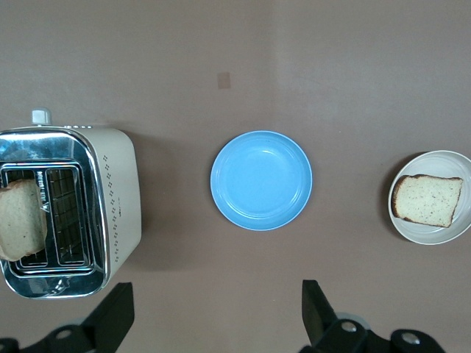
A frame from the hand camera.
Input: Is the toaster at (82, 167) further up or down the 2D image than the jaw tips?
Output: up
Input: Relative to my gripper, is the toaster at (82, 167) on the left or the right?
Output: left
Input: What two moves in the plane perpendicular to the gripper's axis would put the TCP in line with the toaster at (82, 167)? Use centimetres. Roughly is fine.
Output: left by 20 centimetres, then up by 6 centimetres
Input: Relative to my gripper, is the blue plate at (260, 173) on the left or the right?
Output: right
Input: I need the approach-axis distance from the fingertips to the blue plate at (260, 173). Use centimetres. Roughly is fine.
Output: 41 centimetres
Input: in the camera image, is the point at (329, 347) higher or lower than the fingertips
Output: lower
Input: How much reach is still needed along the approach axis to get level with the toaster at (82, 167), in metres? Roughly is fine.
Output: 0.22 metres
